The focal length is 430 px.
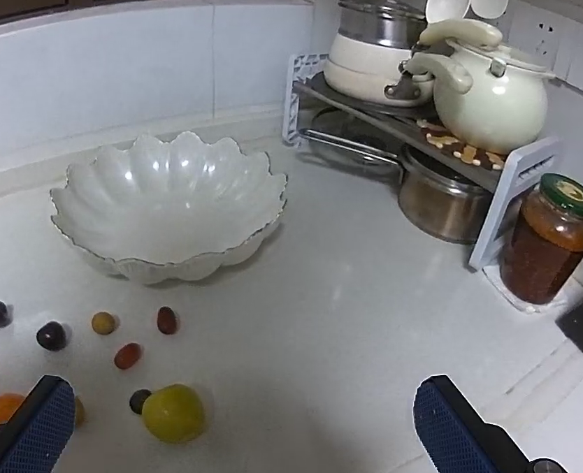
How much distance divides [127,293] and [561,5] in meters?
0.667

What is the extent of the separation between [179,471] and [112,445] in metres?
0.060

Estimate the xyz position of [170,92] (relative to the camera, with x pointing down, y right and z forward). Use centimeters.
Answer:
(-23.0, -18.8, 63.7)

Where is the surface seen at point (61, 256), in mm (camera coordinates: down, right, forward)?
(23, -275, 465)

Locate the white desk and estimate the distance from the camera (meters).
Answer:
[349,330], 0.425 meters

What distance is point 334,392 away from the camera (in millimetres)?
365

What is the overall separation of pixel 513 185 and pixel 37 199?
634mm

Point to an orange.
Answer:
[5, 408]

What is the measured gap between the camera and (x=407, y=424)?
0.342 metres

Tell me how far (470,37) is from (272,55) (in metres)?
0.359

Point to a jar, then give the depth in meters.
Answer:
[546,239], 0.427 meters

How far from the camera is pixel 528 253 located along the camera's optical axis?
0.453 metres

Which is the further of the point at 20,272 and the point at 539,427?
the point at 20,272

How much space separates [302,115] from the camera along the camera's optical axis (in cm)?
71.5

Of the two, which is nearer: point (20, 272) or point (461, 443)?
point (461, 443)

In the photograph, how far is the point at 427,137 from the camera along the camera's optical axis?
519 mm

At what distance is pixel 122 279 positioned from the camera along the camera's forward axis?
448 millimetres

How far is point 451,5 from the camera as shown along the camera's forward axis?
1.649 feet

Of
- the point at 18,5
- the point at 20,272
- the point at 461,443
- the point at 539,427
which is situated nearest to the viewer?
the point at 461,443

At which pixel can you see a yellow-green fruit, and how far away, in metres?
(173,413), 0.288 metres

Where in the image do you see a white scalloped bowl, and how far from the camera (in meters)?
(168, 207), 0.552 meters

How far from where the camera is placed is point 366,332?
1.398ft
